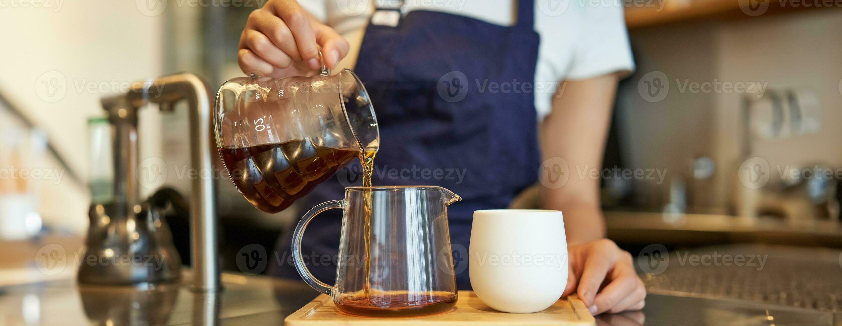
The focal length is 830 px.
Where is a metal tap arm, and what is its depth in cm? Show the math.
Position in the image: (197, 162)
Edges: (175, 75), (215, 290)
Size in pixels = √((215 - 175)² + (290 - 75)²) = 219 px
Actual size ≈ 25.5 cm
Depth = focal length × actual size / size in pixels = 830 × 25.5 / 219 = 96.6 cm
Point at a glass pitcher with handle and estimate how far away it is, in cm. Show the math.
Position in the image: (388, 251)
Edges: (295, 258), (450, 248)
Size in pixels = √((450 - 295)² + (258 - 248)²) = 155 px
Actual size ≈ 13.4 cm
Depth = focal length × actual size / size in pixels = 830 × 13.4 / 155 = 71.8 cm
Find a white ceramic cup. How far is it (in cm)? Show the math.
Position in the image: (518, 259)
Edges: (510, 209), (525, 312)
Size in pixels = √((525 - 510)² + (312 - 209)²) = 104 px
Actual size ≈ 8.9 cm
Depth = focal length × actual size / size in pixels = 830 × 8.9 / 104 = 71.0 cm
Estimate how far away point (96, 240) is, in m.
1.014
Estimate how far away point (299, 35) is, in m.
0.791
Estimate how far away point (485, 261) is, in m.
0.723
